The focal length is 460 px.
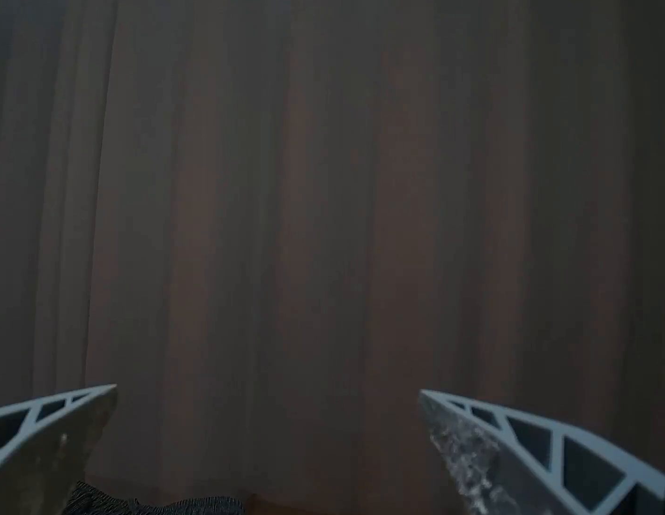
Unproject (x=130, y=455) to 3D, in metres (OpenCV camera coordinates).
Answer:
(-0.512, 0.514, 1.086)

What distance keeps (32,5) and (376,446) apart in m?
1.517

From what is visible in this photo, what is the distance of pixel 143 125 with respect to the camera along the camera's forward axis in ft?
3.609

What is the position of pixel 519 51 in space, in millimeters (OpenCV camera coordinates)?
(397, -431, 955)

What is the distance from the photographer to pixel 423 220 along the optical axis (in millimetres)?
1008

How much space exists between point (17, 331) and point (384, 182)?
1.049m

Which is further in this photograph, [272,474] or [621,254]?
[272,474]

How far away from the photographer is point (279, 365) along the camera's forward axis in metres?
1.068

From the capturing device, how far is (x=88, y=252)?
3.600ft

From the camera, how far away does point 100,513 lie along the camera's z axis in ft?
1.270

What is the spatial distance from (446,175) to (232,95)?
0.539 meters

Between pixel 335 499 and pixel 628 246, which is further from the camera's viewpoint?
pixel 335 499

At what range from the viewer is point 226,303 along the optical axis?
1.075 m

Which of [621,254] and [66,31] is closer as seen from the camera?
[621,254]

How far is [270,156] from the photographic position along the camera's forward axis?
107.4cm

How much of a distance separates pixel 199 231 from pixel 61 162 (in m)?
0.437

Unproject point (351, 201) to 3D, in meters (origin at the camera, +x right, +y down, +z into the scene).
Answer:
(0.048, -0.128, 1.050)

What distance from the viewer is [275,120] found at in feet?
3.520

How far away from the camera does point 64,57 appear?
1110mm

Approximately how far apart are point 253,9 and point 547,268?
2.972ft

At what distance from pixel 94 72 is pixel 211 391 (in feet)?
2.904
